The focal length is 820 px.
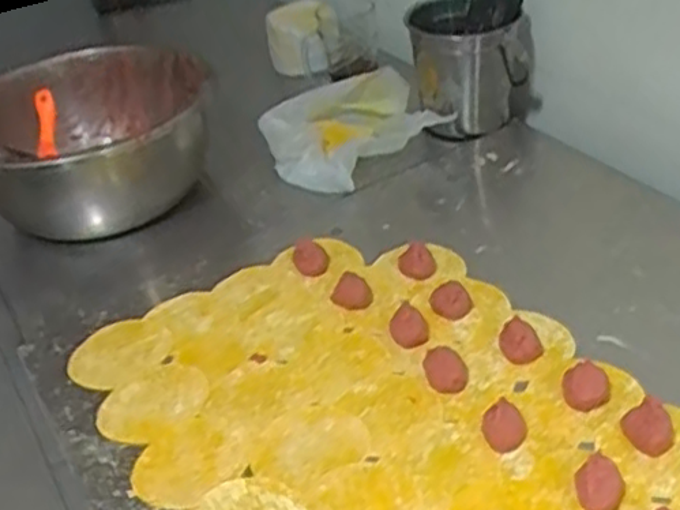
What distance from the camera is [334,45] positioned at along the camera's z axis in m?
1.03

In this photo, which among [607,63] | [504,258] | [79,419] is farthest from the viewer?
[607,63]

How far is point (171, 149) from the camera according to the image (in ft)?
2.65

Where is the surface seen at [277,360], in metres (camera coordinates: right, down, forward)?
(-0.052, 0.088, 0.686)

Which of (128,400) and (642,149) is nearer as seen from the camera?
(128,400)

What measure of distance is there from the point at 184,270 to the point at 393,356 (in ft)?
0.76

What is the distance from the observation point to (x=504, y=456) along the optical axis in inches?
22.79

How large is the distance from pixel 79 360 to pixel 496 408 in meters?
0.35

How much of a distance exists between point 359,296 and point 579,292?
7.70 inches

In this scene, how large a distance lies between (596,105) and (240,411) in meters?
0.54

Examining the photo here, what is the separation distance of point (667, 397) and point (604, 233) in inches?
8.16

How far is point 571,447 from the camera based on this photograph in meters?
0.58

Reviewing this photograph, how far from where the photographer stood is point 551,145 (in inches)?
37.02

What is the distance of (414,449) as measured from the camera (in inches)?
23.48

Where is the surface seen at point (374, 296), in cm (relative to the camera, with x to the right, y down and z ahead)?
(3.0, 3.7, 72.9)

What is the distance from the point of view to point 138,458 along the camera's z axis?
62.0 centimetres

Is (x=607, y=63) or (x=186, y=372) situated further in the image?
(x=607, y=63)

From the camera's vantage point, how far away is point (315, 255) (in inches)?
30.31

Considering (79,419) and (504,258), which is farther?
(504,258)

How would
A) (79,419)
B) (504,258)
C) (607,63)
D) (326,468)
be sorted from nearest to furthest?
1. (326,468)
2. (79,419)
3. (504,258)
4. (607,63)

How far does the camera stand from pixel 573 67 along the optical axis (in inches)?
35.95

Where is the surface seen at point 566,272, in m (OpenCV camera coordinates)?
(0.210, 0.016, 0.751)

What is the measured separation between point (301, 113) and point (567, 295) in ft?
1.16
